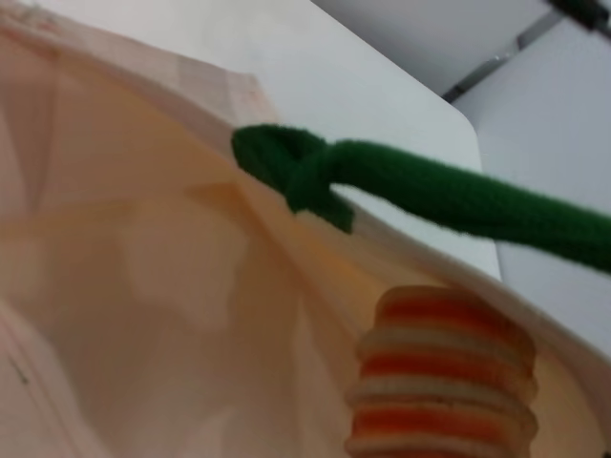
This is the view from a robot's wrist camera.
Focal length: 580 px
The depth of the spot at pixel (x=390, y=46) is 701 mm.
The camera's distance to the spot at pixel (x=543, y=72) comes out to 661 mm.
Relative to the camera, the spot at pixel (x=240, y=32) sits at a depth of 495 mm.
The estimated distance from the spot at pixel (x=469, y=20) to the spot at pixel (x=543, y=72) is 103 mm.
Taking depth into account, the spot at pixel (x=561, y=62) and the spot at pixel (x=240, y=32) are 368 mm apart.
